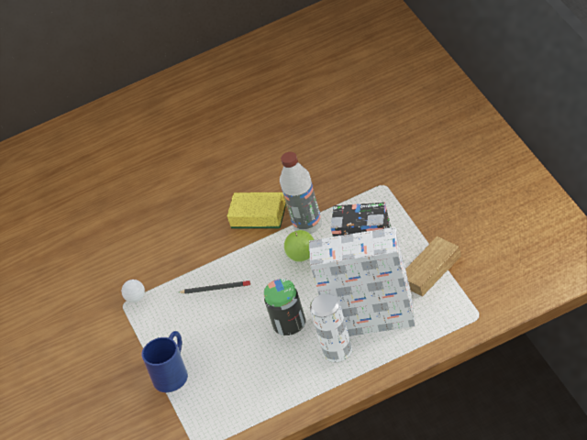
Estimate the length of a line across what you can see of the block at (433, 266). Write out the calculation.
Real size ≈ 6.0 cm
Edges: (419, 254), (442, 275)
Size in the image = √((442 - 419)² + (275 - 254)²) = 31 px
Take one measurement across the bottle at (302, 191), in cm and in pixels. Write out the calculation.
Real size ≈ 5.6 cm
Edges: (285, 196), (313, 188)
Size in the image = √((313 - 285)² + (196 - 188)²) = 29 px
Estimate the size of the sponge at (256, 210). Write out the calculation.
Real size ≈ 10.9 cm
Edges: (228, 210), (284, 210)
Size in the image = 284 - 228 = 56 px
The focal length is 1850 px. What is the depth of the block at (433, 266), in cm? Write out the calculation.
Distance from the camera = focal length × real size / size in the image = 1850 × 6.0 / 31 = 358.1 cm
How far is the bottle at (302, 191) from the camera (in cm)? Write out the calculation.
Distance from the camera = focal length × real size / size in the image = 1850 × 5.6 / 29 = 357.2 cm
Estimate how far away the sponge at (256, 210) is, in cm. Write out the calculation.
Distance from the camera = focal length × real size / size in the image = 1850 × 10.9 / 56 = 360.1 cm
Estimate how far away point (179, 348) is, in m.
3.388
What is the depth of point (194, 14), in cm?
394.7
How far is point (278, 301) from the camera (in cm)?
332.3
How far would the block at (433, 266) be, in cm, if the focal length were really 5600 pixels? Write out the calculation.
Distance from the camera = focal length × real size / size in the image = 5600 × 6.0 / 31 = 1083.9 cm
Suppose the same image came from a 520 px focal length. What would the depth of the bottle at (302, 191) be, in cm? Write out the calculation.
Distance from the camera = focal length × real size / size in the image = 520 × 5.6 / 29 = 100.4 cm
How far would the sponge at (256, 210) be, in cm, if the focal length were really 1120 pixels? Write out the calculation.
Distance from the camera = focal length × real size / size in the image = 1120 × 10.9 / 56 = 218.0 cm
